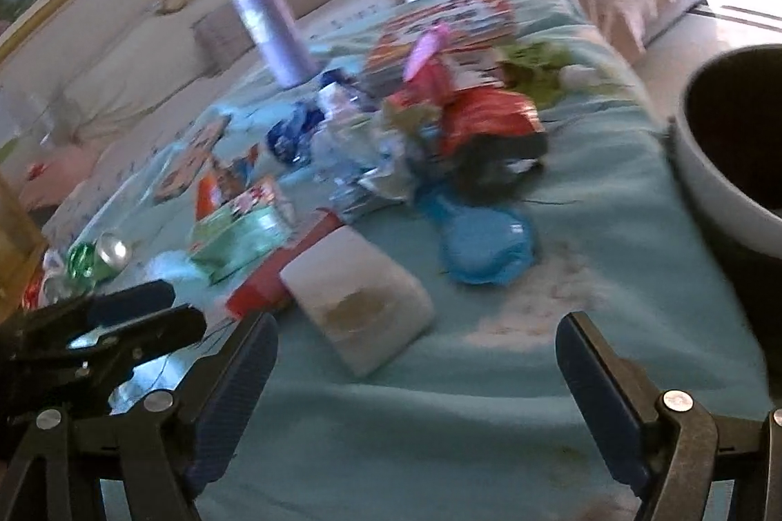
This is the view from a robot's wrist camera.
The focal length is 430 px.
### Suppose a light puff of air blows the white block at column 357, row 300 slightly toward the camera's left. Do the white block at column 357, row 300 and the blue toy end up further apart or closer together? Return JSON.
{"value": "further apart"}

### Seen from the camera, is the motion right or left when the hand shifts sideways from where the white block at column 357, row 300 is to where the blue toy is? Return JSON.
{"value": "right"}

